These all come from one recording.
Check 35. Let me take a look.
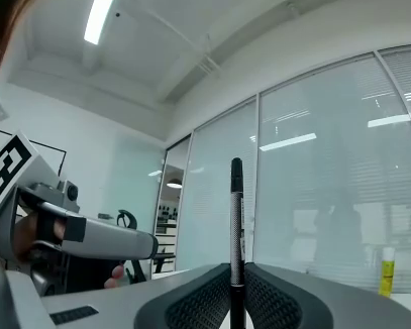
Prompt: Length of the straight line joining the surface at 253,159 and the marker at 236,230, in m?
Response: Somewhere around 1.2 m.

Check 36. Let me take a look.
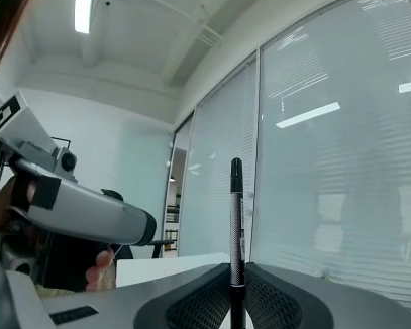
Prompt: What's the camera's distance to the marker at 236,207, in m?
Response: Its depth is about 0.1 m.

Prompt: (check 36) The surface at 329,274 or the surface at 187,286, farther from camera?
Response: I think the surface at 329,274.

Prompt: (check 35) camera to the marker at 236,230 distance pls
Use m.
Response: 0.1 m.

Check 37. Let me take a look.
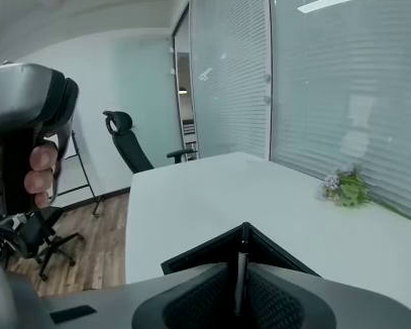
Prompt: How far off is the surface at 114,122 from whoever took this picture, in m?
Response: The depth is 1.0 m.

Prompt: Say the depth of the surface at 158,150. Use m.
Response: Estimated at 2.4 m.

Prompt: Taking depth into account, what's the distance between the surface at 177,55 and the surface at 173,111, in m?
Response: Roughly 0.8 m.

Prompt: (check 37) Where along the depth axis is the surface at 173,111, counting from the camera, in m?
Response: Roughly 2.3 m from the viewpoint.

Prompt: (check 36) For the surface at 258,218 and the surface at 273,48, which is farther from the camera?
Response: The more distant is the surface at 273,48.

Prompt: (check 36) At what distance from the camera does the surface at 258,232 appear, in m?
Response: It's 0.7 m away.

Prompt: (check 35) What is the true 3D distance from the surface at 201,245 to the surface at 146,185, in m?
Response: They're about 1.6 m apart.

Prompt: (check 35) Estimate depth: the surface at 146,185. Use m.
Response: Roughly 2.5 m from the viewpoint.

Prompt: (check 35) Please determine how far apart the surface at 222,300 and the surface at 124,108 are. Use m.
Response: The distance is about 3.2 m.

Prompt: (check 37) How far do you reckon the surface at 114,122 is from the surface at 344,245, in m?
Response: Estimated: 1.2 m.

